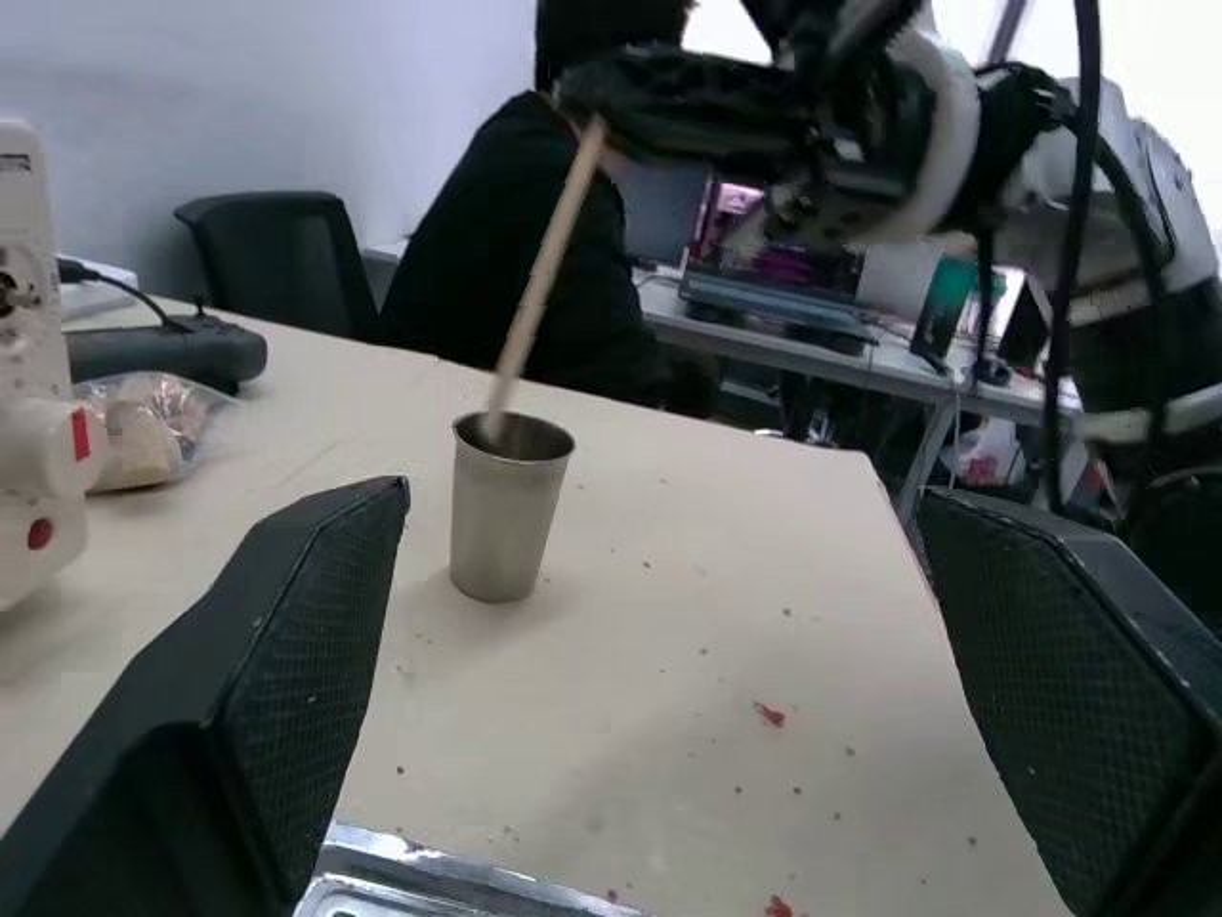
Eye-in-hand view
What distance separates the wooden skewer from the camera?
Options: 144mm | 233mm | 89mm | 377mm
Answer: 233mm
What distance separates the cup from the camera?
Options: 1476mm | 722mm | 354mm | 173mm
Answer: 354mm
Measured side to side, is the cup larger than 70mm?
Options: Yes | No
Answer: No
Length of the cup (longest side)?
Options: 99mm | 67mm
Answer: 99mm
